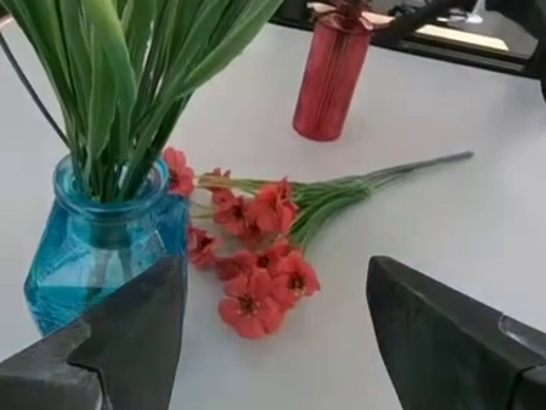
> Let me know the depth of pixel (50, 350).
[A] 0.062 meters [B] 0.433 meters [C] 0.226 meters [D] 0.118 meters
[A]
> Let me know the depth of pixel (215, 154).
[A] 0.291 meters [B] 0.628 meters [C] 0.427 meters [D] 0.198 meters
[C]
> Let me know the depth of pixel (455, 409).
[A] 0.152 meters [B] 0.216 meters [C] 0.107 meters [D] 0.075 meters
[D]
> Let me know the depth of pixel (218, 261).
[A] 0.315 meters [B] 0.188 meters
[A]
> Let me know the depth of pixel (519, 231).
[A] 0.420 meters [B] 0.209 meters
[A]
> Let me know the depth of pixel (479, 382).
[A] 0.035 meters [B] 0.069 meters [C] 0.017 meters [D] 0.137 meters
[B]
